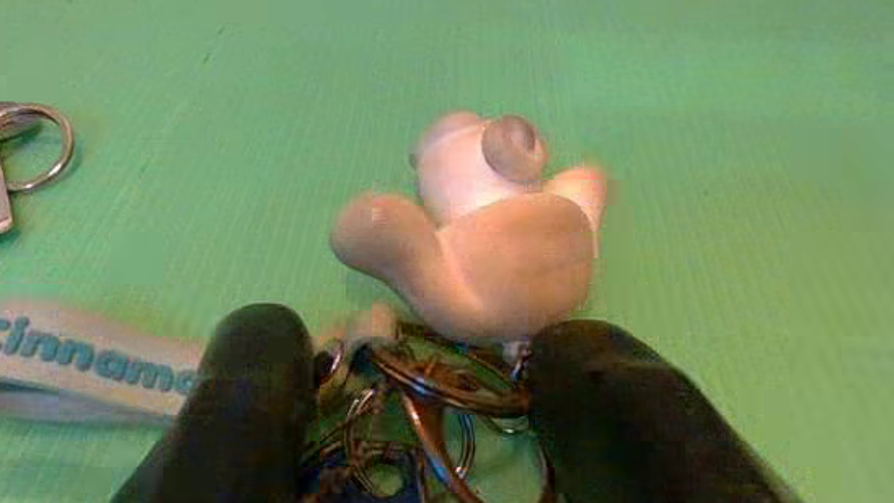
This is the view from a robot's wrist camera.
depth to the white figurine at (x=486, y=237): 3.6 in
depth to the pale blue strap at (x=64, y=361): 3.8 in
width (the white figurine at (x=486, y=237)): 1.3 in
